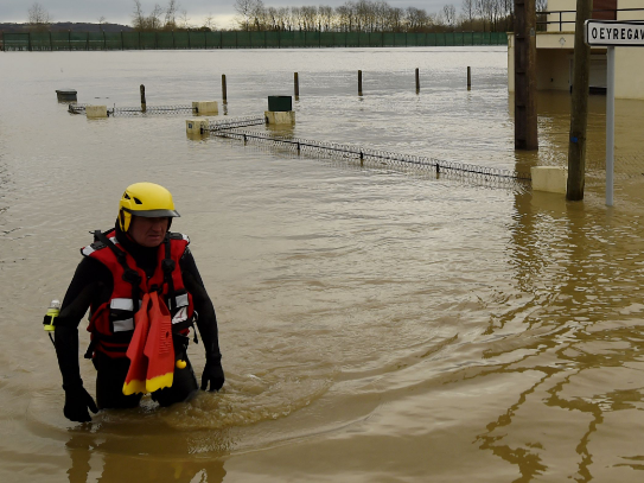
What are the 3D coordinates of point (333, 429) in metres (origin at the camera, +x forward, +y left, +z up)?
(5.34, -0.07, -1.17)

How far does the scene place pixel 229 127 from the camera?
23.7m

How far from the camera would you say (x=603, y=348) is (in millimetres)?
6410

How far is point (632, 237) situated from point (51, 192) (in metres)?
9.58

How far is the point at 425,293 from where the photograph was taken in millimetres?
8141

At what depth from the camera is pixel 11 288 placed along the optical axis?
8932 mm

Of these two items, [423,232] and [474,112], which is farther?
[474,112]

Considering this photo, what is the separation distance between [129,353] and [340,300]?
12.0 ft

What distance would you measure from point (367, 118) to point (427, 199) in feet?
52.5

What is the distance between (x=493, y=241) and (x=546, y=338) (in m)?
3.61

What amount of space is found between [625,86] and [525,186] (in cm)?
1955

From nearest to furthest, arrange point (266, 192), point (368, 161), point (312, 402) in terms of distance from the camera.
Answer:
point (312, 402) → point (266, 192) → point (368, 161)

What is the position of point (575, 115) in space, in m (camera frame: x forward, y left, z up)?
(11.47, -3.41, 1.69)

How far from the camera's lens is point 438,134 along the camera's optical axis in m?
22.8

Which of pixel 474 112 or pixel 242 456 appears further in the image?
pixel 474 112

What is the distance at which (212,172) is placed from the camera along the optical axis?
54.2ft

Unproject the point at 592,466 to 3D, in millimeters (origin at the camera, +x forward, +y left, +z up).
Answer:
(4635, -1468, -1224)

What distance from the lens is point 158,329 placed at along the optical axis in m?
4.66

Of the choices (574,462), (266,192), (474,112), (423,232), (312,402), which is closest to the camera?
(574,462)

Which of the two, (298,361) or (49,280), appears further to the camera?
(49,280)

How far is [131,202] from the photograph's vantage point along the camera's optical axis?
4.58 meters

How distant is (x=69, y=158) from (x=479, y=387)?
607 inches

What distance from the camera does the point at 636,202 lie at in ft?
39.7
